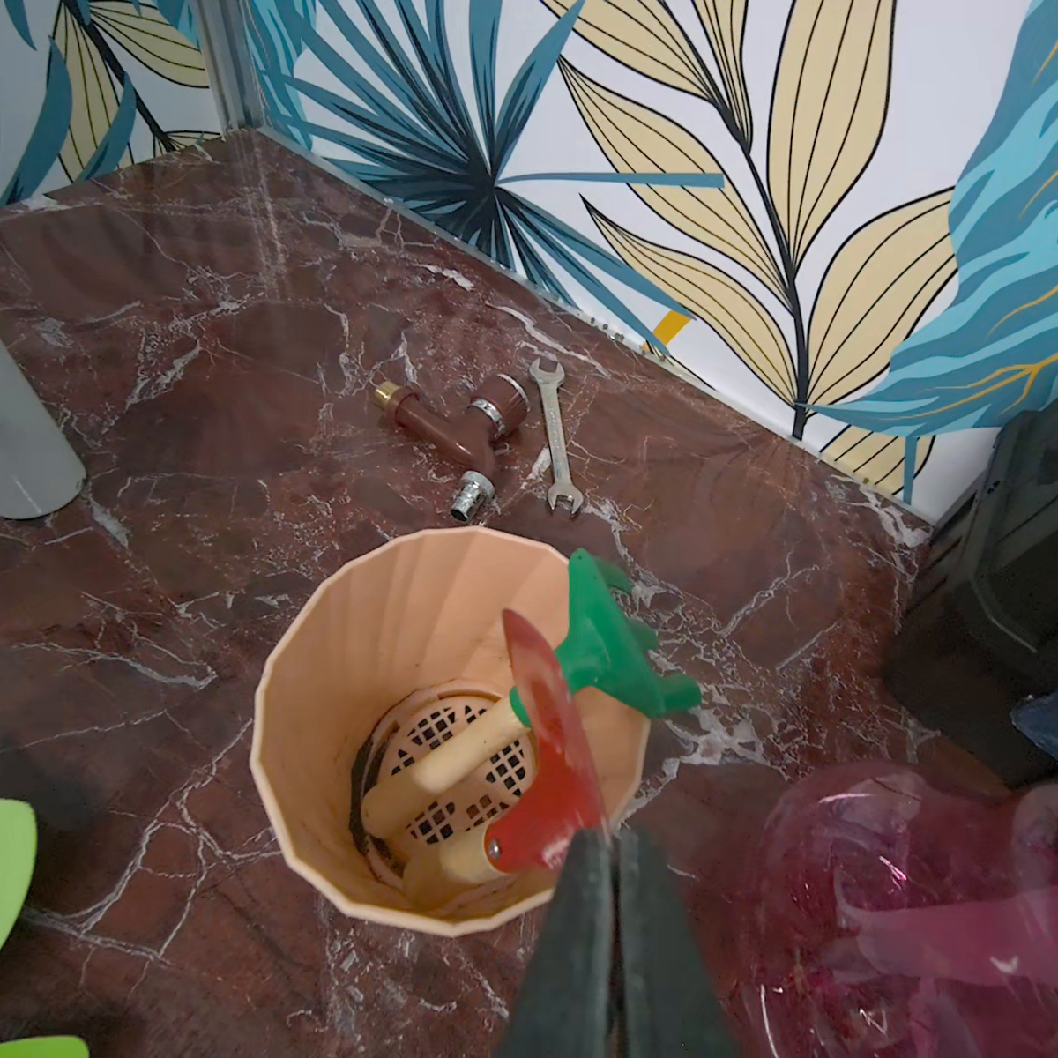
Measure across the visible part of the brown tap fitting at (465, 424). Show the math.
Physical size ≈ 7.3 cm
Edges: (435, 445), (520, 386)
Size in the image = √((520 - 435)² + (445 - 386)²) = 103 px
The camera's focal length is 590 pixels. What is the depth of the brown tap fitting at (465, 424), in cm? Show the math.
Distance from the camera = focal length × physical size / size in the image = 590 × 7.3 / 103 = 41.8 cm
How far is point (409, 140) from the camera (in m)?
0.57
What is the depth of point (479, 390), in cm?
43.2
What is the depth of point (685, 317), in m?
0.54
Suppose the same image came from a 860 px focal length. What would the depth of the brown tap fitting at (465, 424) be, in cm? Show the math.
Distance from the camera = focal length × physical size / size in the image = 860 × 7.3 / 103 = 61.0 cm
